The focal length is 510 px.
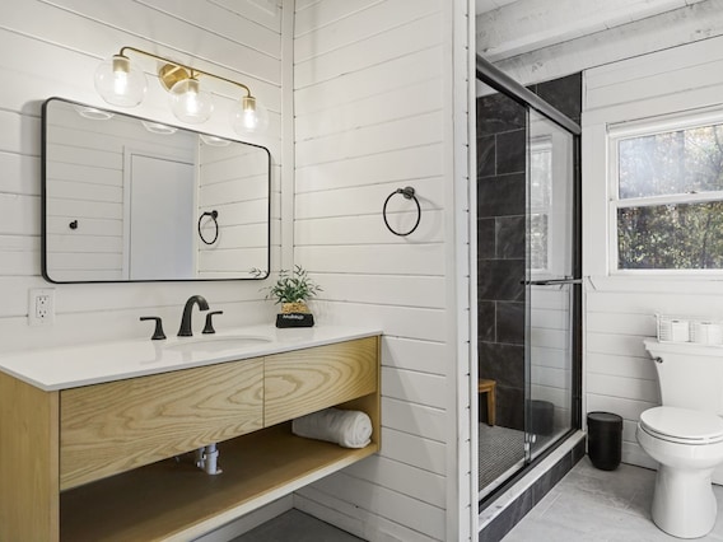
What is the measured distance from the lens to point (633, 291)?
9.61 ft

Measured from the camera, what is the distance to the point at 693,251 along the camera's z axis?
278 cm

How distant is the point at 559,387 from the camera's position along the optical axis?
2984 mm

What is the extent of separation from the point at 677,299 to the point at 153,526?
2741mm

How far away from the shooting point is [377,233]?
209 centimetres

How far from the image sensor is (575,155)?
3117 millimetres

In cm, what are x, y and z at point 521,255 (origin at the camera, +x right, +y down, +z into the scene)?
(85, -9, 270)

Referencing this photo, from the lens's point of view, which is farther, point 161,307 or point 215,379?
point 161,307

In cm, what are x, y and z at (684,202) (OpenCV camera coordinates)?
(182, -38, 281)

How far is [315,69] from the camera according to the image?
7.62ft

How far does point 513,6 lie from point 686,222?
158 cm

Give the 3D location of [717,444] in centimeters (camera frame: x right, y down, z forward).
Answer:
(151, 74, 212)

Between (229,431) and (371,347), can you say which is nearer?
(229,431)

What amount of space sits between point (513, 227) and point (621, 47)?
1285 mm

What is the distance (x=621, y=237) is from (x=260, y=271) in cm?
218

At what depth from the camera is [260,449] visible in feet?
6.67

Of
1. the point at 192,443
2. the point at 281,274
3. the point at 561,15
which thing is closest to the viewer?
the point at 192,443

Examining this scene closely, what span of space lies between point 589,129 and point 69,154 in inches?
109

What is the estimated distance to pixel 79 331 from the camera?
1.73m

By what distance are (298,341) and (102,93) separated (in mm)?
1044

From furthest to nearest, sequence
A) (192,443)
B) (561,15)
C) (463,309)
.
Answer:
(561,15)
(463,309)
(192,443)

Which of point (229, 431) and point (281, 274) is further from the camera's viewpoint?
point (281, 274)

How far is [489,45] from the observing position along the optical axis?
10.1 feet
